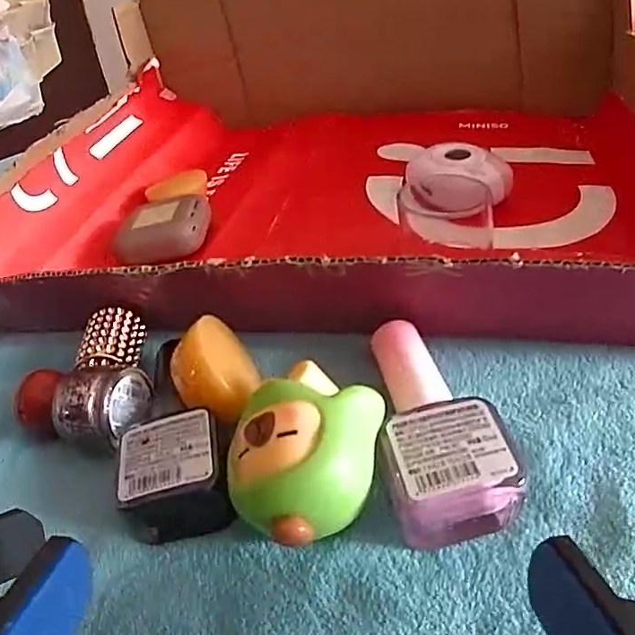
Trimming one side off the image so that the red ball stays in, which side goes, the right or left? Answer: right
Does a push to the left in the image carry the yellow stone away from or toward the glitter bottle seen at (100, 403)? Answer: toward
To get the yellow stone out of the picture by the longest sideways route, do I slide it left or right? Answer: right
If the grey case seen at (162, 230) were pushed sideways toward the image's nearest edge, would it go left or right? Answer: left
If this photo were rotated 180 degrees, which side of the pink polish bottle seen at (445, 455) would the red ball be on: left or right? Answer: right
